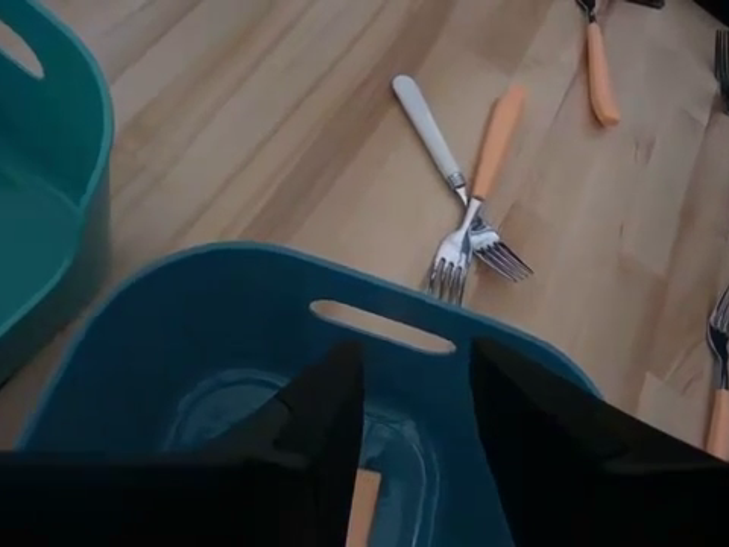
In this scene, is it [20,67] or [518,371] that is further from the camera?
[20,67]

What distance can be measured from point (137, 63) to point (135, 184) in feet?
0.274

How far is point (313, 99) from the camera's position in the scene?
13.11 inches

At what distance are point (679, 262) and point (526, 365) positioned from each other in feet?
1.217

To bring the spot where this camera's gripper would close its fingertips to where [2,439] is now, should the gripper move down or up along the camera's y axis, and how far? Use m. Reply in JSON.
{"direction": "down", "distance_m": 0.055}

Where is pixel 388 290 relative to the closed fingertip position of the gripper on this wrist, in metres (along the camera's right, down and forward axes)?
(-0.005, -0.014, 0.060)

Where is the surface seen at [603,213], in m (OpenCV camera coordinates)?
(0.186, -0.047, 0.376)

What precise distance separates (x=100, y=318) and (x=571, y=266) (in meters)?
0.307

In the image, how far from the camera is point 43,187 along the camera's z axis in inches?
10.27

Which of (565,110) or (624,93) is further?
(624,93)

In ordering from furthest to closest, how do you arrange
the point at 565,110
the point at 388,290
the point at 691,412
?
the point at 565,110 → the point at 691,412 → the point at 388,290

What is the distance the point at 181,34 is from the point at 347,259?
0.182 metres

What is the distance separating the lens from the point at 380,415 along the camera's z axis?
10.46 inches

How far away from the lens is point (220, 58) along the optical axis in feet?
1.060

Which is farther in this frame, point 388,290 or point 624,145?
point 624,145

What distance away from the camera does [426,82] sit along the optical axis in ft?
1.205

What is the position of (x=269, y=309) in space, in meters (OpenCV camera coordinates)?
(-0.037, 0.014, 0.196)

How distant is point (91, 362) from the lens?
0.143 meters

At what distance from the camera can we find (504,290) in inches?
12.82

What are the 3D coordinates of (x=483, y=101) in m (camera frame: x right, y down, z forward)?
(0.093, -0.134, 0.379)

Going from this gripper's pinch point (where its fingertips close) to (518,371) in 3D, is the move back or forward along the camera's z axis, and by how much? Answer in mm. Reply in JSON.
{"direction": "back", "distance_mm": 24}

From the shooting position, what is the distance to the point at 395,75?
36.2cm

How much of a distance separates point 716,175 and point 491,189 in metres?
0.243

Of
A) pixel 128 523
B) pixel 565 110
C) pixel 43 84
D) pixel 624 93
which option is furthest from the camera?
pixel 624 93

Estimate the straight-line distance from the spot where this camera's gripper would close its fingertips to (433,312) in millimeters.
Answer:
67

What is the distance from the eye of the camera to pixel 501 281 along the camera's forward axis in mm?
328
